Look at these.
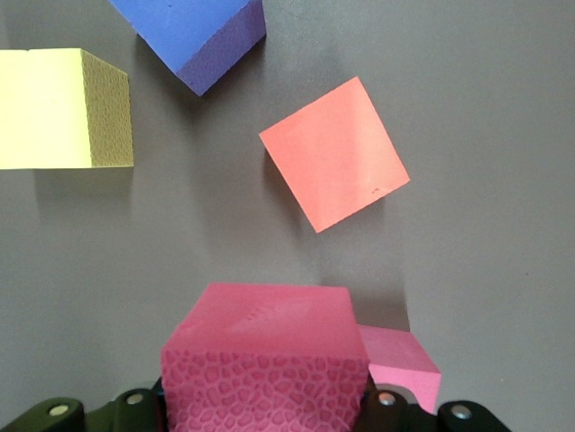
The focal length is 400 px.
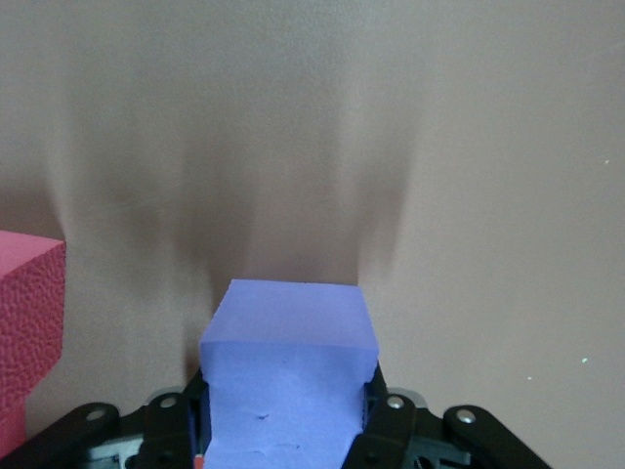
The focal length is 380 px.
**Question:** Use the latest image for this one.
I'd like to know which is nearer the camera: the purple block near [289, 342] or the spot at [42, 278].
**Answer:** purple block near [289, 342]

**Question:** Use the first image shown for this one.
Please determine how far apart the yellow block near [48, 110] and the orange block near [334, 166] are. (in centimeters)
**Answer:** 15.2

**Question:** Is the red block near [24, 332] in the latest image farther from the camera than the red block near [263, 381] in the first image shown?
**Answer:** yes

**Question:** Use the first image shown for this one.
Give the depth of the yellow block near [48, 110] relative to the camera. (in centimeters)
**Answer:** 20.8

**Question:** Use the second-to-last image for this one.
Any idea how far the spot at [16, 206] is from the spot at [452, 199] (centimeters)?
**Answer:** 30.1

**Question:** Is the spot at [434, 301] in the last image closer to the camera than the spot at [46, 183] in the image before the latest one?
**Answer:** yes

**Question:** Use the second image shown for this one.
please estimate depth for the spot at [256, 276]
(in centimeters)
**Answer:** 17.5

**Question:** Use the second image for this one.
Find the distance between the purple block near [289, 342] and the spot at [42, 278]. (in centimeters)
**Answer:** 10.4

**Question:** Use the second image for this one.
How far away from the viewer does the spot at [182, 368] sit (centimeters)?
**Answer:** 18.4

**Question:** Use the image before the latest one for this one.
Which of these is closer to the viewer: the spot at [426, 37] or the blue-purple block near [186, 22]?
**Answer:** blue-purple block near [186, 22]

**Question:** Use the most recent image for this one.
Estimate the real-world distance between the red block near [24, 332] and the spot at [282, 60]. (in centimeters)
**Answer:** 14.4

